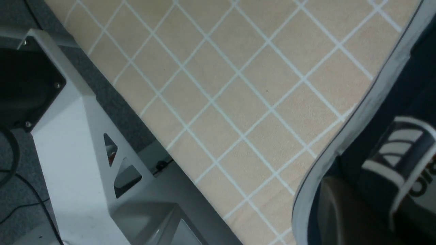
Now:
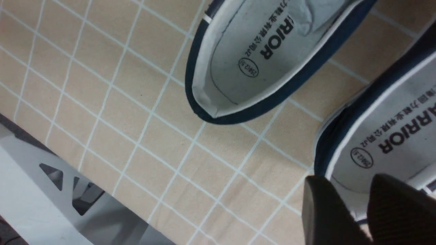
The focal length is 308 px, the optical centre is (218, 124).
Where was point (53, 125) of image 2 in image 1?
[157, 96]
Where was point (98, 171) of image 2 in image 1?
[188, 153]
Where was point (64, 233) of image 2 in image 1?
[94, 212]
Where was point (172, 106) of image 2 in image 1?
[296, 108]
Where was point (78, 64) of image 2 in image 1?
[210, 46]
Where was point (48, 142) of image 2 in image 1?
[145, 112]
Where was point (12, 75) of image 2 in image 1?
[131, 39]
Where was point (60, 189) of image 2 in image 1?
[110, 165]
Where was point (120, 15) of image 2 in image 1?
[274, 11]
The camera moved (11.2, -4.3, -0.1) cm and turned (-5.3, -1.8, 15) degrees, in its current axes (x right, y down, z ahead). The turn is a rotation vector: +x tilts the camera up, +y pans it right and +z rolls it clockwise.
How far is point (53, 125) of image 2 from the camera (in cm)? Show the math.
Same point in image 1: (157, 96)
Lens distortion: small
With the camera's turn undone = (157, 96) rotated by (5.3, 1.8, -15) degrees = (157, 83)
Disparity in x = 157 - 53 = 104 px
Pixels from centre = 157 - 218 = -61 px
Depth = (focal length * move right - pixels from centre * move ahead) / disparity = (308 * 11.2 - (-61) * (-0.1)) / 104 = (3449.6 - 6.1) / 104 = 3443.5 / 104 = 33.1 cm
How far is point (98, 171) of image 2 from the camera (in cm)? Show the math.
Same point in image 1: (188, 153)
Lens distortion: small
With the camera's turn undone = (188, 153) rotated by (5.3, 1.8, -15) degrees = (203, 130)
Disparity in x = 203 - 98 = 105 px
Pixels from centre = 203 - 218 = -15 px
Depth = (focal length * move right - pixels from centre * move ahead) / disparity = (308 * 11.2 - (-15) * (-0.1)) / 105 = (3449.6 - 1.5) / 105 = 3448.1 / 105 = 32.8 cm
